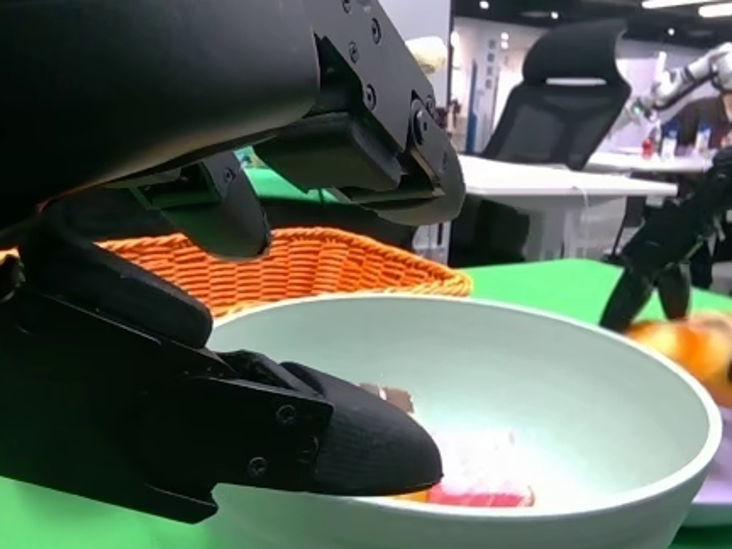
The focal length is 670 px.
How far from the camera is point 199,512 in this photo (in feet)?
0.385

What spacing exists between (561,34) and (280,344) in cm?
181.3

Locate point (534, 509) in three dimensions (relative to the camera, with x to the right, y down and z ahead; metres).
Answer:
(0.041, 0.058, 0.163)

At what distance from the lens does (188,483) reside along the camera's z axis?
115 millimetres

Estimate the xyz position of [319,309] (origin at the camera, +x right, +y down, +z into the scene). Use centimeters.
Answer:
(-2.4, 1.8, 33.5)

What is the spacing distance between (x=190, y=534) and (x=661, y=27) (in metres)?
5.699

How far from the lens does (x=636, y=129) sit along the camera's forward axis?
8.723ft

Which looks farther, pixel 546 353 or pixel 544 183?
pixel 544 183

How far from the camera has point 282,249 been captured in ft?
1.761

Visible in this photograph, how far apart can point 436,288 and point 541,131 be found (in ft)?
5.541

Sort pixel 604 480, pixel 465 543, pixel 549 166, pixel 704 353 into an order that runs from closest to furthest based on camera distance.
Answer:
pixel 465 543 < pixel 604 480 < pixel 704 353 < pixel 549 166

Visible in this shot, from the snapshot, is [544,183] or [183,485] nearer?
[183,485]

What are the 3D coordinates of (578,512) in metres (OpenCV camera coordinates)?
(0.052, 0.059, 0.164)

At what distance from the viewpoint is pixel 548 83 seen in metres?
1.968

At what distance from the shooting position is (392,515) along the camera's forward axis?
16.1cm

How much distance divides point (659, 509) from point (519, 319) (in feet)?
0.535

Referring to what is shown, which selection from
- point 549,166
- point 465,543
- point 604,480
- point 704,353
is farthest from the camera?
point 549,166

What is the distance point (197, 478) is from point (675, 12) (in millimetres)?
5781

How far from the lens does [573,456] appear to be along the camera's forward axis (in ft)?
0.986

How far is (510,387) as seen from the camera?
13.19 inches

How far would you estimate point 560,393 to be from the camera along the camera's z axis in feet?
1.047

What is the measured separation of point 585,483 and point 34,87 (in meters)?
0.275

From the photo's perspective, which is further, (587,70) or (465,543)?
(587,70)
